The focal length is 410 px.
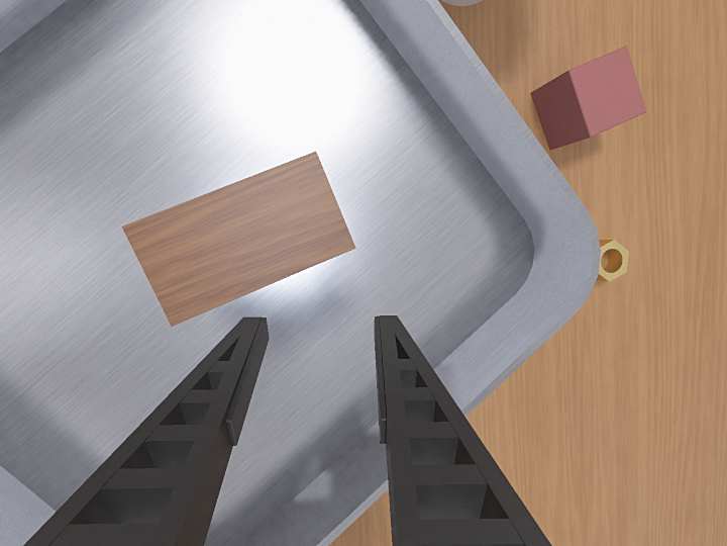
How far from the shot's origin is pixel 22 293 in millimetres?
180

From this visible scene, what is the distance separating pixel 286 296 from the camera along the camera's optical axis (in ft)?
0.65

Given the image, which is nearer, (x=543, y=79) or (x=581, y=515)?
(x=543, y=79)

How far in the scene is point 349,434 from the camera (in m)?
0.21

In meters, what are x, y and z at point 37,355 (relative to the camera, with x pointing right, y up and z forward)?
(-0.144, -0.036, 0.184)

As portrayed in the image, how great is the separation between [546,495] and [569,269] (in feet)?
0.45

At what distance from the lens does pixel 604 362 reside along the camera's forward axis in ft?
0.77

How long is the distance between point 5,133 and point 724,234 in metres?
0.37

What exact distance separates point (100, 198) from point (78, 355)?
7.1cm

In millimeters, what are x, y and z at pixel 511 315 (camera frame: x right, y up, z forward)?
(73, -21, 204)

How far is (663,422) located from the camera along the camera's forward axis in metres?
0.24

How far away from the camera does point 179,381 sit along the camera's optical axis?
195mm

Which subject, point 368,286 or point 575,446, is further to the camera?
point 575,446

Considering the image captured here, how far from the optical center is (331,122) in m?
0.20

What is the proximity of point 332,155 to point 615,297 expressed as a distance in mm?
174

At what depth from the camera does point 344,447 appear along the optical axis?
0.21m

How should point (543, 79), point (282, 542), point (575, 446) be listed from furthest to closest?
point (575, 446) → point (543, 79) → point (282, 542)
